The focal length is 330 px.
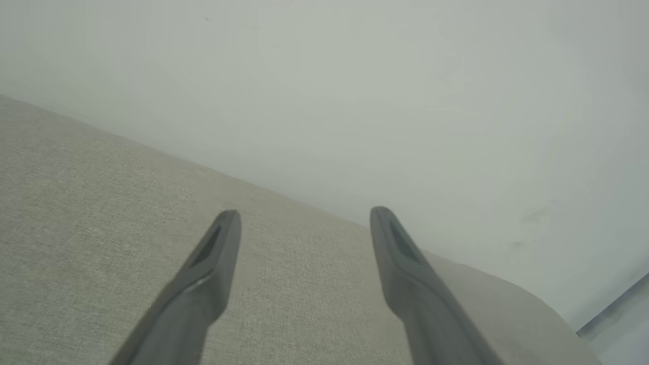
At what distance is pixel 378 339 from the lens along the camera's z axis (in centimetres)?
31.2

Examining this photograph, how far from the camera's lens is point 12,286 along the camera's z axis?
19.8 centimetres

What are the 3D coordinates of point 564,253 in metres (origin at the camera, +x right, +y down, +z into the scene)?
(0.660, 0.196, 0.889)

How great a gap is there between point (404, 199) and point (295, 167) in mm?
257

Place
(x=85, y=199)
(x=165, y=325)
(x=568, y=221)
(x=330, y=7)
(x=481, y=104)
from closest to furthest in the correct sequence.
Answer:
(x=165, y=325) → (x=85, y=199) → (x=330, y=7) → (x=481, y=104) → (x=568, y=221)

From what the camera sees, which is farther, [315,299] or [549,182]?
[549,182]

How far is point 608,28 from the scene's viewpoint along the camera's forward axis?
0.628 m

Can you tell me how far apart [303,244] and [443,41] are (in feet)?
1.488

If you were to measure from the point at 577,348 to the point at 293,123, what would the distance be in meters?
0.640

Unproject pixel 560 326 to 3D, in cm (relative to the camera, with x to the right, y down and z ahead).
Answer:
(43.8, 26.7, 58.9)

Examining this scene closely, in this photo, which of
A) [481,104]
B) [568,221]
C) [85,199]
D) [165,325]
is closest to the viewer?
[165,325]

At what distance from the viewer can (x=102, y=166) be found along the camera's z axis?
0.346m

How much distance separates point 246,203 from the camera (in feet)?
1.366

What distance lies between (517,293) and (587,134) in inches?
15.87

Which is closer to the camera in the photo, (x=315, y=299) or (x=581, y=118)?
(x=315, y=299)

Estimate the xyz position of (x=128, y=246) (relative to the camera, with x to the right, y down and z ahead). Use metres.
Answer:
(-0.164, 0.054, 0.267)

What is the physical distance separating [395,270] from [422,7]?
1.979ft

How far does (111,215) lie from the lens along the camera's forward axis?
0.943ft

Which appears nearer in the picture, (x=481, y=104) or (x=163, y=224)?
(x=163, y=224)

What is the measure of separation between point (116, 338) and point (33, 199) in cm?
15.2

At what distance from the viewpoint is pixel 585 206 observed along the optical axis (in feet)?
2.686

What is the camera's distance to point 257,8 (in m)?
0.532

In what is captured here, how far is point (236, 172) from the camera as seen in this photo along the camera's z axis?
2.137 ft
